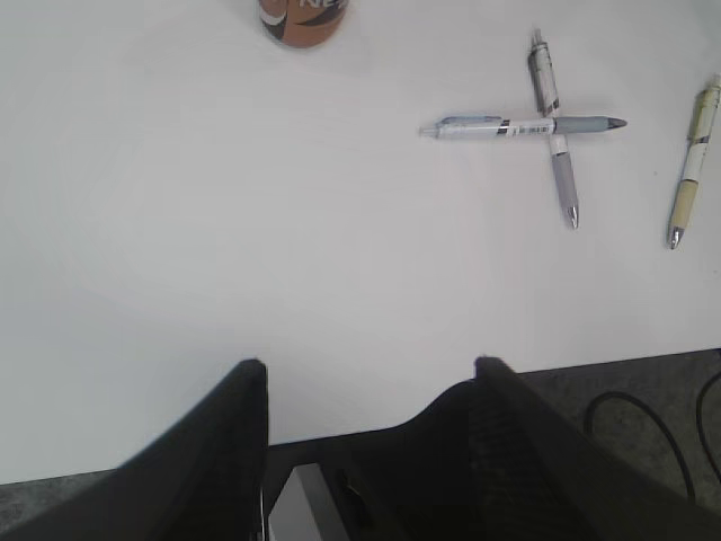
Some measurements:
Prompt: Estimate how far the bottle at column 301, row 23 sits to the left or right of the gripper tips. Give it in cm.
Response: left: 4.0 cm

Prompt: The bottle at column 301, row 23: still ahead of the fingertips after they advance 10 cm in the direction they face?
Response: yes

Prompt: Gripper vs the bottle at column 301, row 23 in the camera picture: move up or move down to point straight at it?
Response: up

